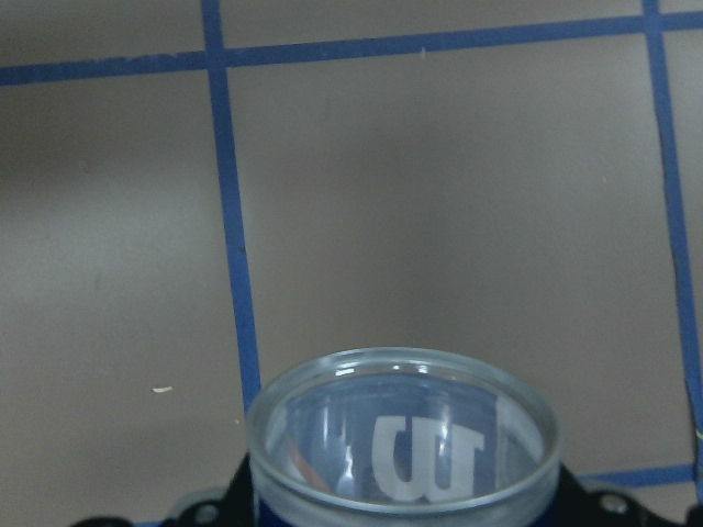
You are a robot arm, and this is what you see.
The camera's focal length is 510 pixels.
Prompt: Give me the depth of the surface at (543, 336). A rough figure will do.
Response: 28 centimetres

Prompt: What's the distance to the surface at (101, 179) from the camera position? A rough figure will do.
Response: 27 centimetres

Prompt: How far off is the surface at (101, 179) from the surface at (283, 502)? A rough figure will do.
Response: 22 centimetres

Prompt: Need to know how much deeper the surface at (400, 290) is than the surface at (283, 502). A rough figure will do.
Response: 16 centimetres

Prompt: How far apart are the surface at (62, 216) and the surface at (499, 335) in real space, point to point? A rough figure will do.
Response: 24 centimetres

